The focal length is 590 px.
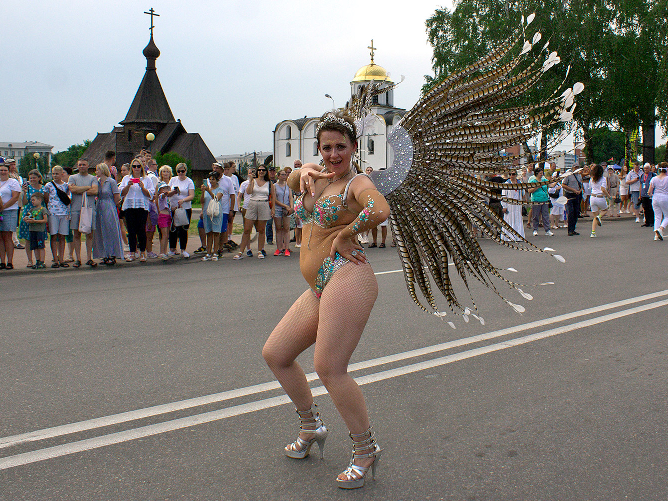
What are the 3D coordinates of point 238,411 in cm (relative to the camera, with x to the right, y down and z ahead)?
(-59, 99, 363)

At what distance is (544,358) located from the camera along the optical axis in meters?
4.56

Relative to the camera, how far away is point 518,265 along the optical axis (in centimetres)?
953

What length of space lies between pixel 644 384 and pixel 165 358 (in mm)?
3556

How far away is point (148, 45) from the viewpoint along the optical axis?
2348 inches

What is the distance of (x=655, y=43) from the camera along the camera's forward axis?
31136 millimetres

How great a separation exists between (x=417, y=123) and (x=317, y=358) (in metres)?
1.27

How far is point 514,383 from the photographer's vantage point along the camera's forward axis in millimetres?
4045

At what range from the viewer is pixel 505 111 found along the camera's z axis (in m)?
3.08

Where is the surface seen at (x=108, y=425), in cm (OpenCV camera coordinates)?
(-131, 102, 346)

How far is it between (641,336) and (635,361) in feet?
2.57

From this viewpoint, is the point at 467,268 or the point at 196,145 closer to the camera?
the point at 467,268

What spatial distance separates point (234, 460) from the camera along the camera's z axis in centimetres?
303

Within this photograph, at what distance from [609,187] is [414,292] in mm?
22053

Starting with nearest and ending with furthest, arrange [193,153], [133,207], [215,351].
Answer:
1. [215,351]
2. [133,207]
3. [193,153]

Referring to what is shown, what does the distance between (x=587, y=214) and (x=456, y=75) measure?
71.6ft

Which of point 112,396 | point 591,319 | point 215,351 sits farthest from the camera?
point 591,319

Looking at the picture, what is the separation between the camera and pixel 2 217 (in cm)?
994

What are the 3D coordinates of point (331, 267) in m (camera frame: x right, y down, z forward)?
(-0.01, 0.08, 2.80)

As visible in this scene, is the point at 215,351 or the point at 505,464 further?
the point at 215,351

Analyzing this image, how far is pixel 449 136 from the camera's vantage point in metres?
3.01

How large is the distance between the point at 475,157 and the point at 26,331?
4786 mm

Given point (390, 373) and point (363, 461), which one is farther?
point (390, 373)
